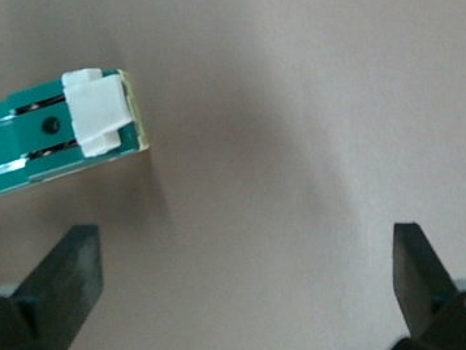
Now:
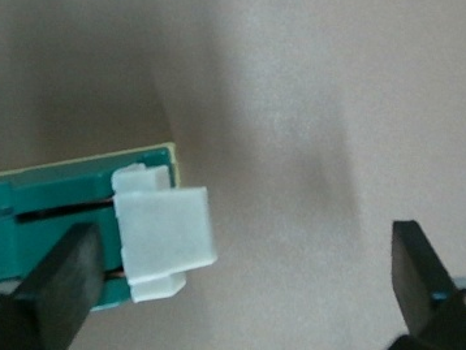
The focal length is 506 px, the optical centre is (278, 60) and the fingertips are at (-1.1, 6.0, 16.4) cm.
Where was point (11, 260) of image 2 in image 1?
[15, 148]
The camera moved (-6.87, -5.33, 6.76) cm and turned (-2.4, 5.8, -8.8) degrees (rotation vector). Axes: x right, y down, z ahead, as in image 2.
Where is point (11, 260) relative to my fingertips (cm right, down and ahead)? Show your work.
Same point in image 1: (15, 148)
Lens distortion: small
Without the rotation = (15, 148) rotated by (2.4, -5.8, 8.8) degrees = (-62, 84)
Parallax in y = 84 − 260 = -176 px
Pixels from centre = 84 − 60 = 24 px
Depth = (focal length × move down − pixels from centre × move ahead) / parallax = (506 × (-5.33) − 24 × 6.76) / (-176) = (-2696.98 − 162.24) / (-176) = -2859.22 / (-176) = 16.2 cm
Right of the camera ≈ -8.7 cm
Down from the camera ≈ 6.5 cm
Offset = (right, down, depth) − fingertips = (-8.7, 6.5, 16.2) − (-1.1, 6.0, 16.4) = (-7.6, 0.5, -0.2) cm
Would the fingertips close on that exact spot? no
